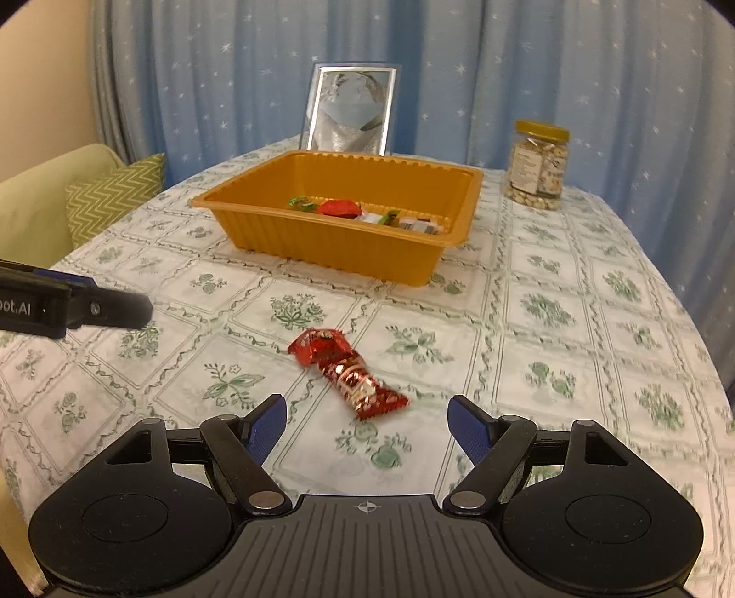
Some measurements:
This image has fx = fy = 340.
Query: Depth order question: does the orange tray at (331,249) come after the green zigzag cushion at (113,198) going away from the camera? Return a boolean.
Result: false
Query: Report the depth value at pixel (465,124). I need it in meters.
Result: roughly 0.672 m
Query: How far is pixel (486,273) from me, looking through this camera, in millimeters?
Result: roughly 322 mm
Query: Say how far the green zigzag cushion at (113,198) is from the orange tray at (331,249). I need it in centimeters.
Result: roughly 95.5 cm
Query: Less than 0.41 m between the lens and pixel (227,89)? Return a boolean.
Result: false
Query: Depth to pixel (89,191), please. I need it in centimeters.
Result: roughly 77.8 cm
